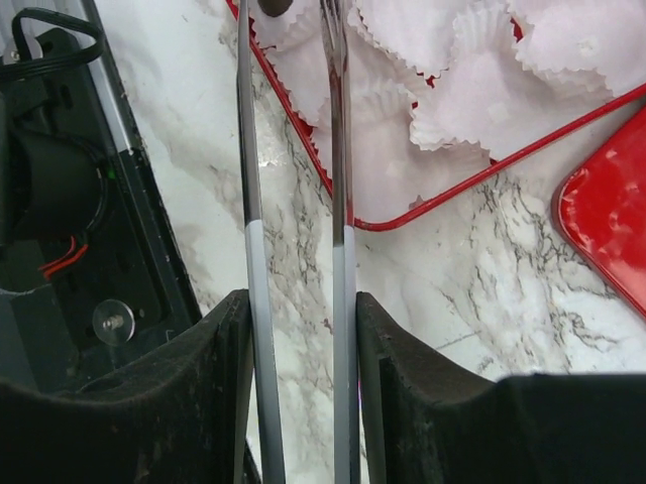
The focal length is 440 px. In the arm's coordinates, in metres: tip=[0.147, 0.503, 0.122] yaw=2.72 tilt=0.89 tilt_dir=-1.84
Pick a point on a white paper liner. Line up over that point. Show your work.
White paper liner: pixel (599, 45)
Going straight down, the gripper lands at: (347, 276)
Gap right in the picture ≈ 0.125 m
Gap up in the picture ≈ 0.112 m
Picture right, in the arm's axes = (cos(yaw), sin(yaw)) = (cos(2.72), sin(2.72)) = (-0.912, 0.409)
Picture up, in the arm's axes = (-sin(yaw), cos(yaw)) = (-0.409, -0.912)
Move = gap right · picture right + gap up · picture up = 0.125 · (-0.912, 0.409) + 0.112 · (-0.409, -0.912) = (-0.160, -0.051) m
Target = tip + move = (0.147, 0.503) + (-0.160, -0.051) = (-0.013, 0.452) m
Distance to move = √((-0.160)² + (-0.051)²) = 0.168 m
Lined up before the move (within 0.02 m)? 0.168 ≥ 0.02, so no
